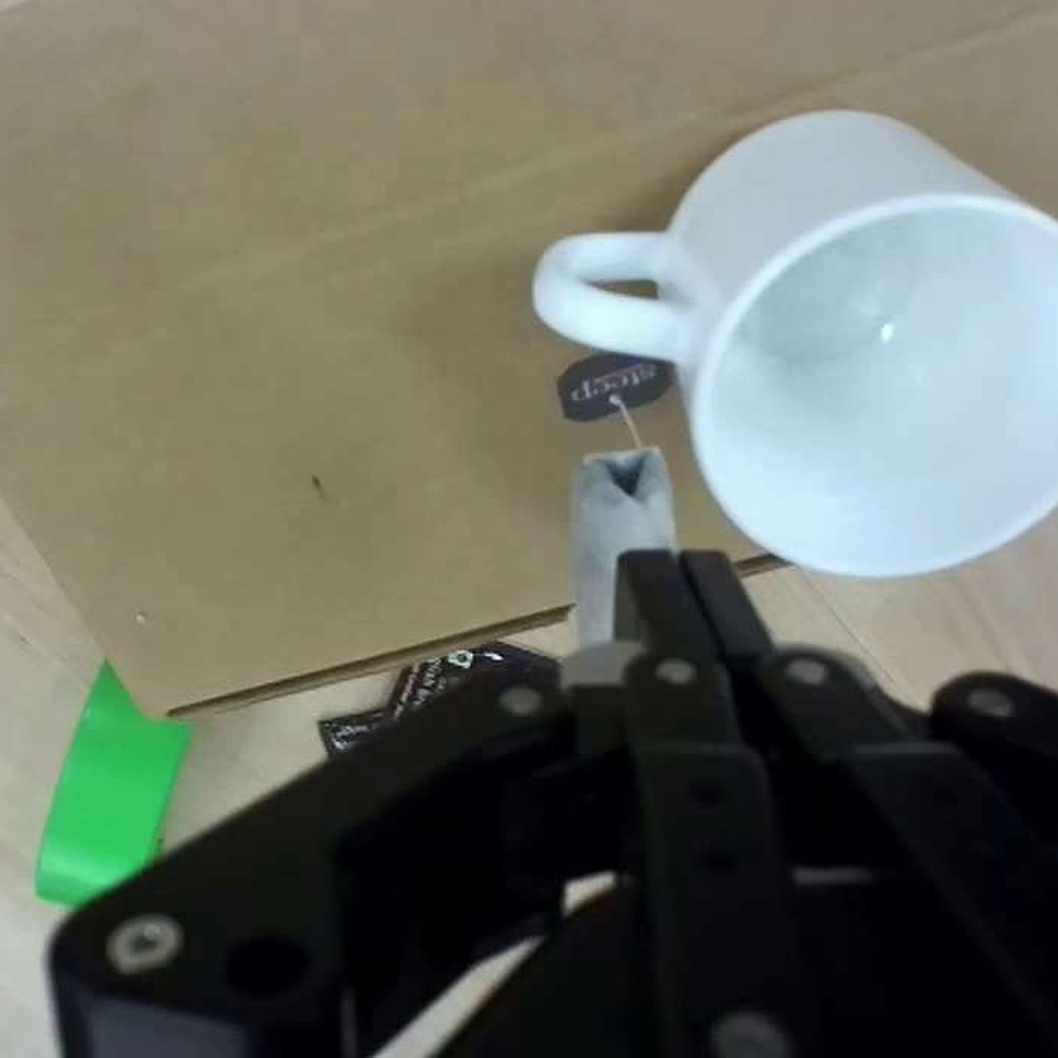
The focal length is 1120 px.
(1) If you traced a finger across the picture starting from its left side, would it hit the dark tag near (611, 385) after the mug?
[A] yes [B] no
Solution: B
(2) Which direction, right or left, must x grow across the image so that the mug gets a larger x than the dark tag near (611, 385)?
[A] right [B] left
Solution: A
